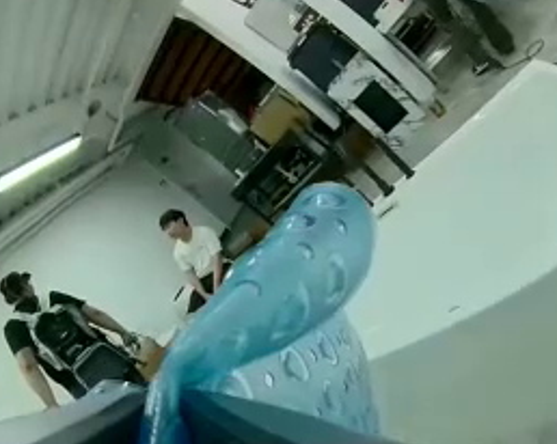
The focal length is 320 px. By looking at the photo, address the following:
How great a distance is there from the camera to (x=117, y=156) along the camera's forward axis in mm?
4376

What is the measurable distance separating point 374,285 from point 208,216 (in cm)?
477.5

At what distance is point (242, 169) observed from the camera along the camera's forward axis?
4046mm

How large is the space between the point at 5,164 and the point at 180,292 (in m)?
2.613

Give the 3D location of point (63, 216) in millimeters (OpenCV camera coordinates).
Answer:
(-2763, -92, 3628)

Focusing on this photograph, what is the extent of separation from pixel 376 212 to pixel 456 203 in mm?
380

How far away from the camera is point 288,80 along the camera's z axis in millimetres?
3530

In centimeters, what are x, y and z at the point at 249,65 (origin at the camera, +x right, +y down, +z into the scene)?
(-33.7, -230.8, 463.8)

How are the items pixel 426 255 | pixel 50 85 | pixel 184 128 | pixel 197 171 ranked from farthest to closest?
pixel 197 171, pixel 184 128, pixel 50 85, pixel 426 255

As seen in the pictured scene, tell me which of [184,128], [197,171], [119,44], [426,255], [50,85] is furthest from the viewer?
[197,171]

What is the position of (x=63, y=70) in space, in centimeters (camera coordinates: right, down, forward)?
(-185.5, -144.7, 238.4)

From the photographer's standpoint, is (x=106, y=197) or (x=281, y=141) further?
(x=106, y=197)

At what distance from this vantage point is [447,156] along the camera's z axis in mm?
1105

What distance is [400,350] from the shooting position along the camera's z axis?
2.408ft

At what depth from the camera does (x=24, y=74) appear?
1927 millimetres

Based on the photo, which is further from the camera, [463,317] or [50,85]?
[50,85]

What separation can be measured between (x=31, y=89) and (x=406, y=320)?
9.888ft

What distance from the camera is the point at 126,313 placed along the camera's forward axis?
3.514 m

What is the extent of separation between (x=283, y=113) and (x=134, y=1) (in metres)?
1.913

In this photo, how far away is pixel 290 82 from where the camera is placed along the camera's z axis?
353.1cm

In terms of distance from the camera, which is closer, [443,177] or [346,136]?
[443,177]

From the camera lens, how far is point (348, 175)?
352.5cm

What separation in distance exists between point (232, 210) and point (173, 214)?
10.500ft
